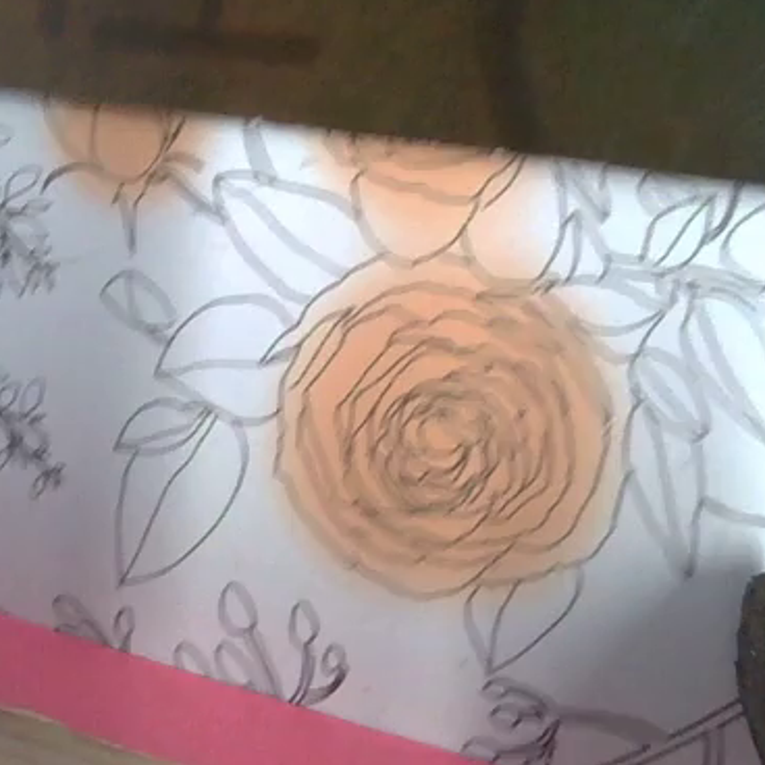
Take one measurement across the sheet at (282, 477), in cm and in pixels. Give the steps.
Actual span ≈ 6.8 cm
Endpoints: (256, 689), (325, 134)
Span in the image = √((325 - 256)² + (689 - 134)²) = 559 px
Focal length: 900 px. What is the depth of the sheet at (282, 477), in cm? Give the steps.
Distance = focal length × actual span / span in the image = 900 × 6.8 / 559 = 10.9 cm
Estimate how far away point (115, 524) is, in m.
0.115
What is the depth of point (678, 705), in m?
0.099
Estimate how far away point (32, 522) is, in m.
0.117
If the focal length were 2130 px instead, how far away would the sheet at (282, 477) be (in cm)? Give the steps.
Distance = focal length × actual span / span in the image = 2130 × 6.8 / 559 = 25.9 cm
